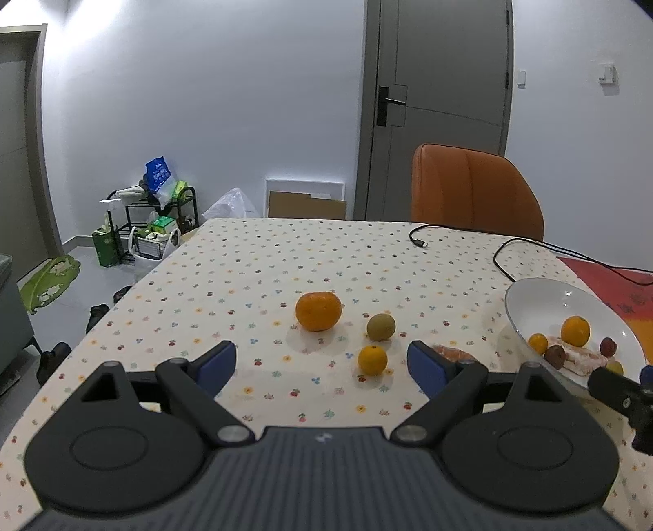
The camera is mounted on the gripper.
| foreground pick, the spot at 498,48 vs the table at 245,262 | the table at 245,262 |
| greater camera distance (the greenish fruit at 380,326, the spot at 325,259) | the spot at 325,259 |
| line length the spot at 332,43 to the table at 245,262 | 61 inches |
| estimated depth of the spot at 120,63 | 53 inches |
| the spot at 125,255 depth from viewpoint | 73 inches |
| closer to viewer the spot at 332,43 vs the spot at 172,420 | the spot at 172,420 |
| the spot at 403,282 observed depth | 15 inches |
